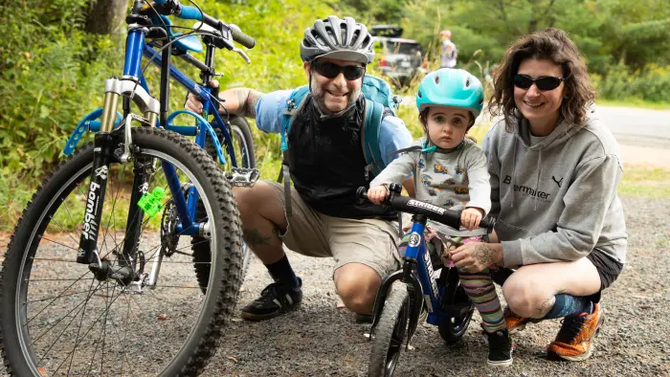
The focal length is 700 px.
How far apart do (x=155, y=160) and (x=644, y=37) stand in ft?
103

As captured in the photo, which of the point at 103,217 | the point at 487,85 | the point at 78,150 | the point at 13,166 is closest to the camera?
the point at 78,150

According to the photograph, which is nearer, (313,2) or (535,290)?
(535,290)

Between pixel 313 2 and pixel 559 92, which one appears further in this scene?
pixel 313 2

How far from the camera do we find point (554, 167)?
3.04 m

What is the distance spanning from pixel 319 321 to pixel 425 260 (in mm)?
1006

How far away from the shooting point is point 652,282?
176 inches

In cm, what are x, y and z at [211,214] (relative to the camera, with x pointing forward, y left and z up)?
(241, 43, -9)

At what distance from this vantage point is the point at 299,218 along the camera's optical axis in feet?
11.3

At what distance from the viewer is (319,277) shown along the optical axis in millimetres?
4512

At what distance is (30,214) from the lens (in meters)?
2.58

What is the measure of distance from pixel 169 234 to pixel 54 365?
71 centimetres

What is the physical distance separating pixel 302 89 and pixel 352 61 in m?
0.39

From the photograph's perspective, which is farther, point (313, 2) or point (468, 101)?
point (313, 2)

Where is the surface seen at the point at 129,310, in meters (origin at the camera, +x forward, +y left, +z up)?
(3.59, 1.05, -0.63)

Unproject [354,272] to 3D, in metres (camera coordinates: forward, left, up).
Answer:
(3.07, -0.09, -0.37)

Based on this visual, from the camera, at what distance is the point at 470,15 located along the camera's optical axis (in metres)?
32.4

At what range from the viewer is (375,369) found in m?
2.57

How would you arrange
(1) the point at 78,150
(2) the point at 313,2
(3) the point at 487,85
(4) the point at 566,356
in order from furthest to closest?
(2) the point at 313,2 → (3) the point at 487,85 → (4) the point at 566,356 → (1) the point at 78,150

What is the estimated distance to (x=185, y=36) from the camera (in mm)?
3162

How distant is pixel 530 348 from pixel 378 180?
1168 mm

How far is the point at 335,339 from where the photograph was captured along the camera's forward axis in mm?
3355

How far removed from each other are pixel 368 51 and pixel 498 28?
30.7m
